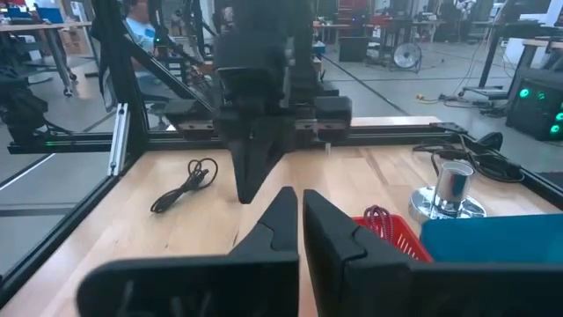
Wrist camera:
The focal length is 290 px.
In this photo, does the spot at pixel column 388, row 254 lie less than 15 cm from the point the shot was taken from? Yes.
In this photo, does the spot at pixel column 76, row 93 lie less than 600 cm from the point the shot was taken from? Yes.
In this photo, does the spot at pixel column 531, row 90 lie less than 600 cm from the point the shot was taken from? Yes.
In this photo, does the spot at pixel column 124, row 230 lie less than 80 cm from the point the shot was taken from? Yes.
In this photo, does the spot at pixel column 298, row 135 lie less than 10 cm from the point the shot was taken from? No.
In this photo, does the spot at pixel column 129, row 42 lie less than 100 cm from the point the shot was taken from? Yes.
